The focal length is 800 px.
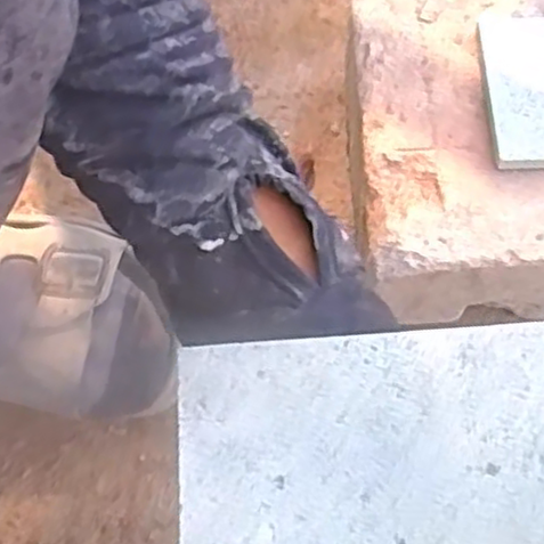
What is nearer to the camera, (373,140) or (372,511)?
(372,511)

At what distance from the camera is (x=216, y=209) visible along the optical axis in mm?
284

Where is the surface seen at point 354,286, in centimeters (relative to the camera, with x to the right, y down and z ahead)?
(2.9, 0.5, 28.4)

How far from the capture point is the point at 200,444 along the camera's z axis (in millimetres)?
255

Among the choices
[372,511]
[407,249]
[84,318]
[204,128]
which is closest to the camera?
[372,511]

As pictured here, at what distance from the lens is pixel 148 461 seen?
47.2cm

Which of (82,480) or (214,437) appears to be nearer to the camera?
(214,437)

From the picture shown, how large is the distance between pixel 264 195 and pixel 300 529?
0.112 meters

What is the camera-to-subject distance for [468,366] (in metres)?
0.248

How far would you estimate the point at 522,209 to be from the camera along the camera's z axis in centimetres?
41.8

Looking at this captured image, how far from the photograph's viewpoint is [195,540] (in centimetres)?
25.0

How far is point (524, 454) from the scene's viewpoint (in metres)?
0.241

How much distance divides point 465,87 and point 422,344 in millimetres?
250

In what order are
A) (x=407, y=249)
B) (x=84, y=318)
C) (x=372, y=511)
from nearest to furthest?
(x=372, y=511)
(x=407, y=249)
(x=84, y=318)

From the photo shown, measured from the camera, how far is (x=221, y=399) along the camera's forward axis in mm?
257

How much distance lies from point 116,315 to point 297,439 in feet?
0.814

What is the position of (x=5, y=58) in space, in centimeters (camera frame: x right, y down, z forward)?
(-4.4, -3.5, 13.6)

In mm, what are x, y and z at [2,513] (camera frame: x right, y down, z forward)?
(-147, 133, 471)

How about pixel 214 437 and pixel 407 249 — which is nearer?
pixel 214 437

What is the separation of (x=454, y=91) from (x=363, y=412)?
0.263m

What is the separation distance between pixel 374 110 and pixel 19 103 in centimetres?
32.7

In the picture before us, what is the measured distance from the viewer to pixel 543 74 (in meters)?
0.438

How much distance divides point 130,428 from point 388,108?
23.8 centimetres
